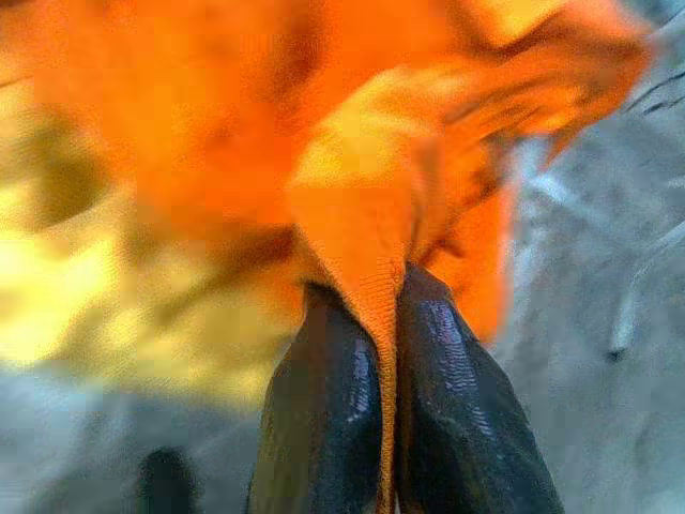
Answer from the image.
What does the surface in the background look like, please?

A greyish surface with pale streaks

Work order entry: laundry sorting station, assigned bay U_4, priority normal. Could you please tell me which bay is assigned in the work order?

Bay U_4

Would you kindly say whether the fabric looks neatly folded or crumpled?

Crumpled and bunched up

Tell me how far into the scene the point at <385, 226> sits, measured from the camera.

About 7.8 cm from the camera.

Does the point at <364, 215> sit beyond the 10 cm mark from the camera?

No.

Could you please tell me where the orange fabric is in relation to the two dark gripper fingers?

Part of the orange fabric is between the two dark gripper fingers.

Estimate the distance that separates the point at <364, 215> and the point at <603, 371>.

I'd say 106.7 cm.

